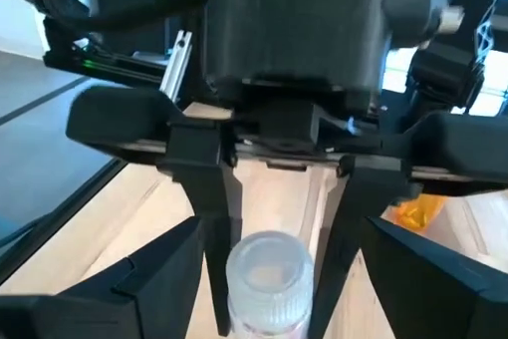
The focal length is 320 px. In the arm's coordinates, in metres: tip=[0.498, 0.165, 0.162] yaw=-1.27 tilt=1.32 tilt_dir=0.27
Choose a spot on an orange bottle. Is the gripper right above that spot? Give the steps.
Orange bottle: at (416, 211)
Where the gripper would land: (277, 266)
Gap right in the image ≈ 0.180 m
Gap up in the image ≈ 0.181 m
Image right, in the arm's axes = (cos(yaw), sin(yaw)) = (cos(-1.27), sin(-1.27)) = (0.296, -0.955)
Image up, in the arm's axes = (-sin(yaw), cos(yaw)) = (0.955, 0.296)
Move = gap right * image right + gap up * image up = 0.180 * (0.296, -0.955) + 0.181 * (0.955, 0.296) = (0.226, -0.118) m
New position = tip + move = (0.498, 0.165) + (0.226, -0.118) = (0.724, 0.047) m
Distance to move = sqrt(0.226^2 + (-0.118)^2) = 0.255 m
Lined up (within 0.02 m)? 0.255 >= 0.02, so no
